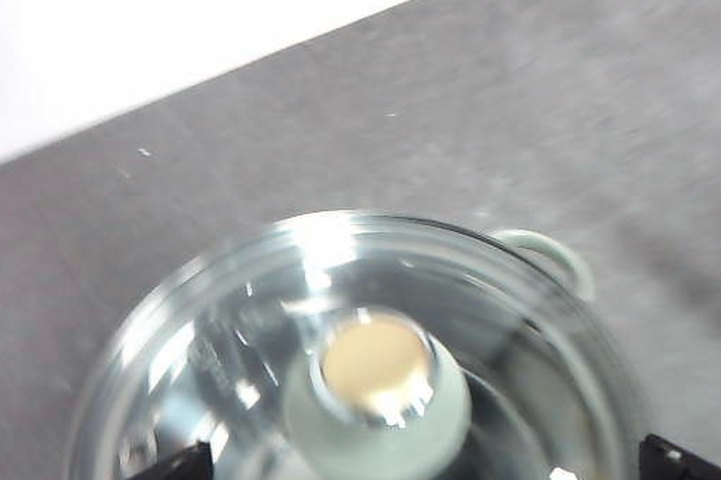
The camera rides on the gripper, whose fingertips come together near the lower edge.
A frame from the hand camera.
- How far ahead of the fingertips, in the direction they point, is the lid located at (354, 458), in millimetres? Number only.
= 87
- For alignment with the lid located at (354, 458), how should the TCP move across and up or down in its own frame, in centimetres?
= left: 3, down: 5
